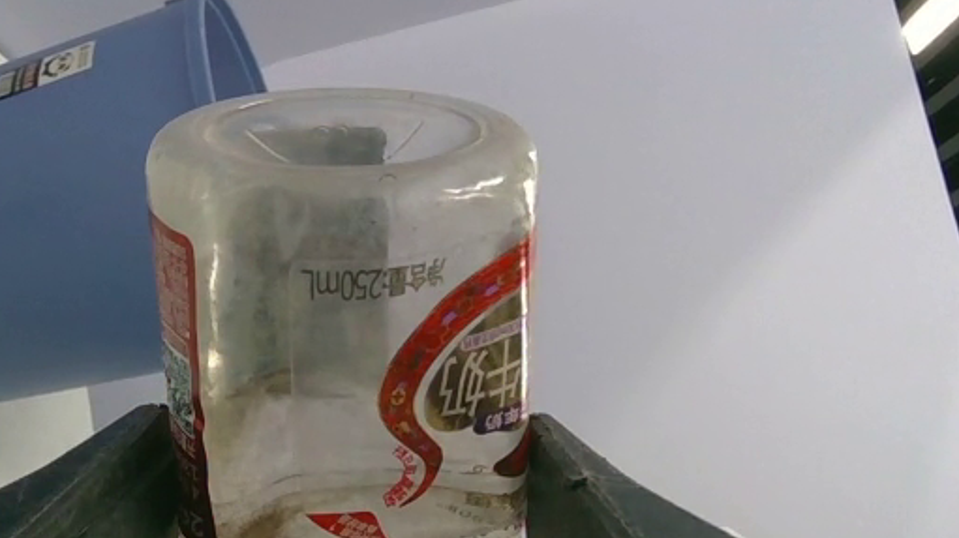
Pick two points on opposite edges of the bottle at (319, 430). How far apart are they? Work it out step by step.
Physical span ≈ 5.7 cm
Endpoints: (175, 442), (525, 414)
Span in pixels = sqrt((525 - 175)^2 + (442 - 414)^2) = 351 px
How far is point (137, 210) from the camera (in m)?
0.428
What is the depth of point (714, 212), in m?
0.864
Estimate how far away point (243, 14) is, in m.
0.835
